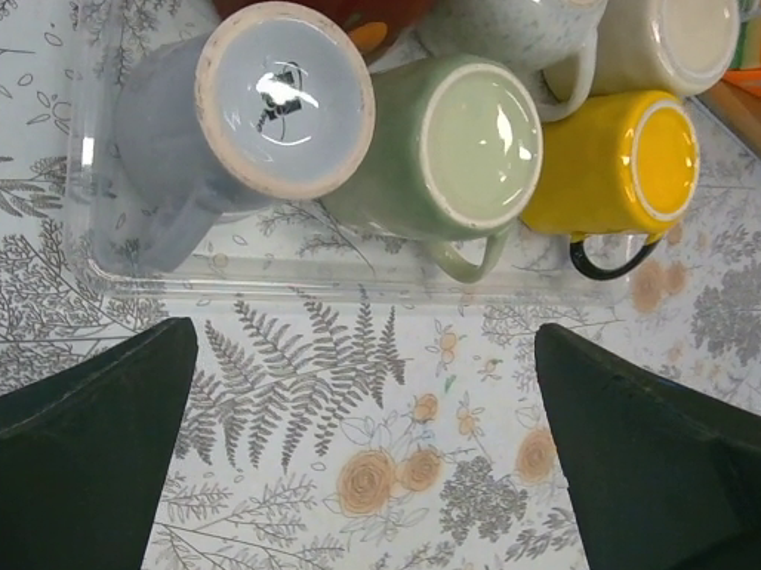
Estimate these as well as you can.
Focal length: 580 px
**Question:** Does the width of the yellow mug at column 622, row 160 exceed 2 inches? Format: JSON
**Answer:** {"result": true}

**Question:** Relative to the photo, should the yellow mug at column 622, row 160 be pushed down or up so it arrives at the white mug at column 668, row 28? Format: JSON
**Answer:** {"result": "up"}

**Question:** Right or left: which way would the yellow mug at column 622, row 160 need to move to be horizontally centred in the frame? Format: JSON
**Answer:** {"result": "left"}

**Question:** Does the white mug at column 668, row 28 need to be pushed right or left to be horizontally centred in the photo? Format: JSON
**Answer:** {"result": "left"}

